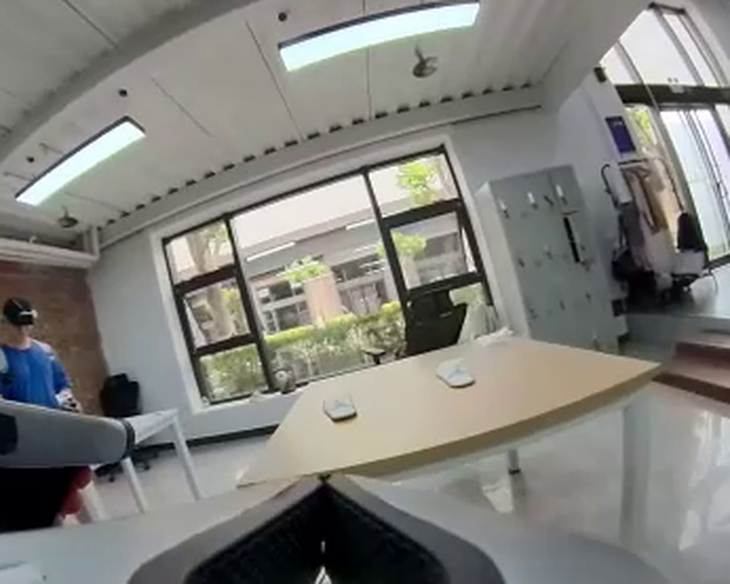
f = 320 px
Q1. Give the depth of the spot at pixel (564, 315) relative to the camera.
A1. 249.9 cm

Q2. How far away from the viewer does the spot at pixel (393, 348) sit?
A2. 325.7 cm

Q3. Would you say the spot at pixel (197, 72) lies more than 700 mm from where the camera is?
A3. Yes

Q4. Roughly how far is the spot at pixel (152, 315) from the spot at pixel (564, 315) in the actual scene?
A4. 403.6 cm

